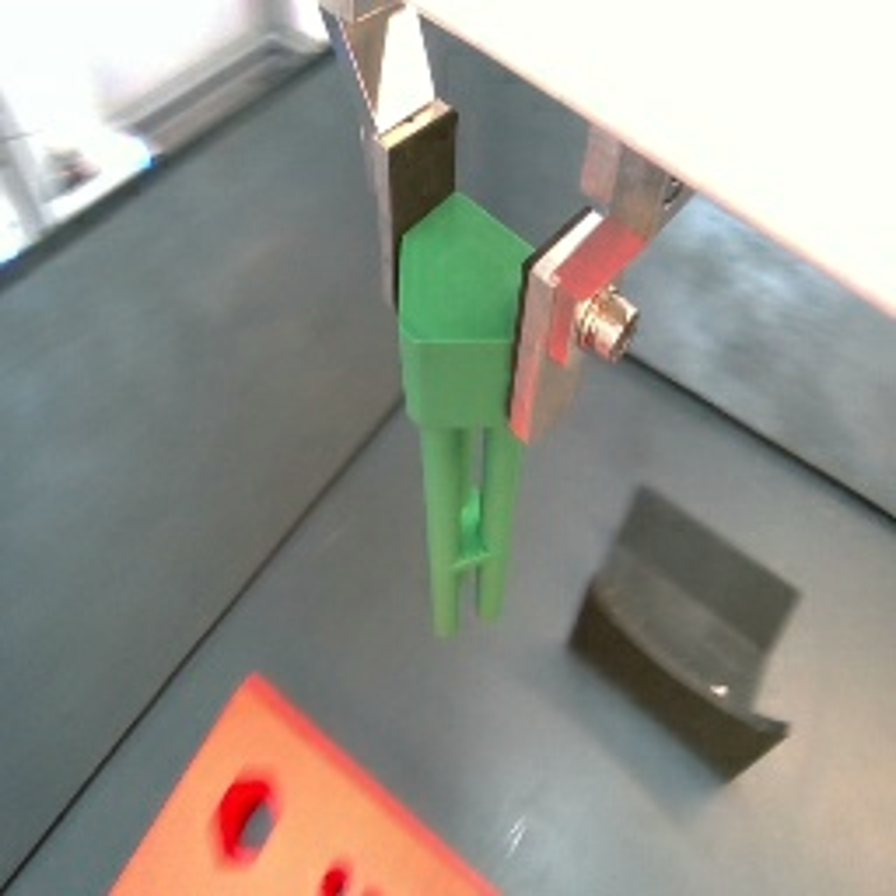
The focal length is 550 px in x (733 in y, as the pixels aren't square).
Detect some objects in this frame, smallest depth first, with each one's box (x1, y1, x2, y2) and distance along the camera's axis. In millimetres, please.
- orange board with holes: [112, 676, 497, 896], 342 mm
- black plastic bracket: [570, 486, 798, 777], 396 mm

